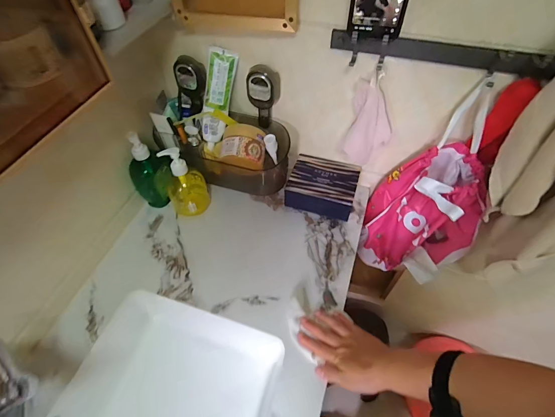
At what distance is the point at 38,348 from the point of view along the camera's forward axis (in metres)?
0.527

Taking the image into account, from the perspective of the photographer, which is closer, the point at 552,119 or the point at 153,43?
the point at 552,119

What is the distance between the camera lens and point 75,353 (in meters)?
0.535

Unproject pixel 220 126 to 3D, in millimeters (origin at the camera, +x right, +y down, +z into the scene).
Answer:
(-125, -180, 673)

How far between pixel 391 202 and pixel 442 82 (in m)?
0.255

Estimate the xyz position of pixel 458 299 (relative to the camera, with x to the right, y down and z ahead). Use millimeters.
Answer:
(729, 367, 1237)

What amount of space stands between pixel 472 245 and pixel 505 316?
63.9cm

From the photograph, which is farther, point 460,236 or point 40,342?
point 460,236

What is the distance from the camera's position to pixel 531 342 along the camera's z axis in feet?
3.696

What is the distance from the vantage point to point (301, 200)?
717 mm

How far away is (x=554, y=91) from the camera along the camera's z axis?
1.296ft

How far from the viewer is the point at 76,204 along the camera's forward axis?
605 mm

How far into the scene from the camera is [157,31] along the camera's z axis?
60.5cm

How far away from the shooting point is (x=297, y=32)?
52.2 centimetres

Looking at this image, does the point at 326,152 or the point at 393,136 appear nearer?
the point at 393,136

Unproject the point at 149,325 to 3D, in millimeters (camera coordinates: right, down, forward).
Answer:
(-274, 251, 657)

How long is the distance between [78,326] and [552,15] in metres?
0.867

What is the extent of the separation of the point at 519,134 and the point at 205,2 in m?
0.532

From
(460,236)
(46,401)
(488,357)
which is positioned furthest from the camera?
(460,236)

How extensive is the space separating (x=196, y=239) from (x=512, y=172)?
58.6 centimetres

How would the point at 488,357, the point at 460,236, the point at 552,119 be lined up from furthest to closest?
the point at 460,236 > the point at 552,119 > the point at 488,357

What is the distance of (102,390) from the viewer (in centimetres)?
55.5

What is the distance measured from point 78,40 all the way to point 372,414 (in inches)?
58.34
